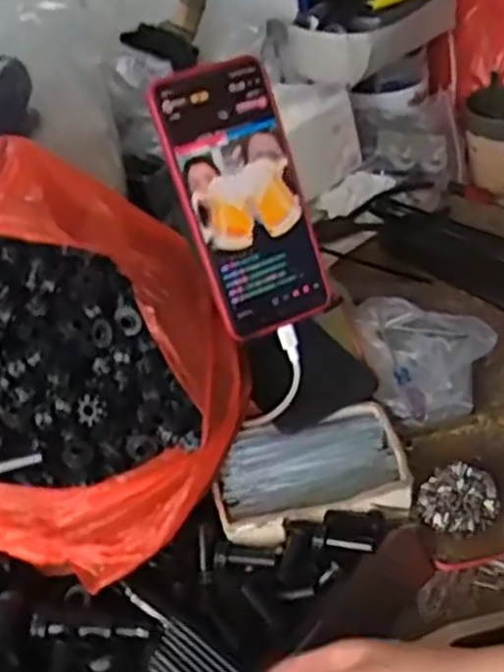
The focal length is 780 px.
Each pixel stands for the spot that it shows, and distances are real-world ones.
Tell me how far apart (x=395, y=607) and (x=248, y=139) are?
30.4 cm

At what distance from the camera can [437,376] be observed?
554mm

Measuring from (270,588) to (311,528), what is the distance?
46mm

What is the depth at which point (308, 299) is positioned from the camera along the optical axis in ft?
1.766

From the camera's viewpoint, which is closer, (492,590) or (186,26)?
(492,590)

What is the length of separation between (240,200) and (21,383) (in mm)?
181

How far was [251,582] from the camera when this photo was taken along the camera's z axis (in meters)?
0.474

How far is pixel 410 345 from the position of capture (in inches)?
23.06

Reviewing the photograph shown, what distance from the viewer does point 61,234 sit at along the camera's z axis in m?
0.504

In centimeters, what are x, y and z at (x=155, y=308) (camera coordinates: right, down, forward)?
(-6.0, -1.5, 50.6)

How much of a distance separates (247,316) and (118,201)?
4.40 inches

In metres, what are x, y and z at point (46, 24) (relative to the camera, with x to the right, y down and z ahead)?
(-0.166, -0.252, 0.702)

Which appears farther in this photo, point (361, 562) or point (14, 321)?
point (14, 321)

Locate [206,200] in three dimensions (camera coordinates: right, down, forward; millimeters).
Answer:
(-27, -82, 504)

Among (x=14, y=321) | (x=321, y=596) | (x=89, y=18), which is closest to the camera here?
(x=321, y=596)

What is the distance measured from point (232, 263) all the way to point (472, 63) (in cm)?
51.8

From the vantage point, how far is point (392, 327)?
63.2cm

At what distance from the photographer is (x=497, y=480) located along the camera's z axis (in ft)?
1.719

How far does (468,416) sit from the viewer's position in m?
0.570

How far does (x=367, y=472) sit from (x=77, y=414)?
19.5 cm

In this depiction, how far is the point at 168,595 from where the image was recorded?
0.466m

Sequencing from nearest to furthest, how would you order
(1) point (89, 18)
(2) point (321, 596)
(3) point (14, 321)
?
1. (2) point (321, 596)
2. (3) point (14, 321)
3. (1) point (89, 18)
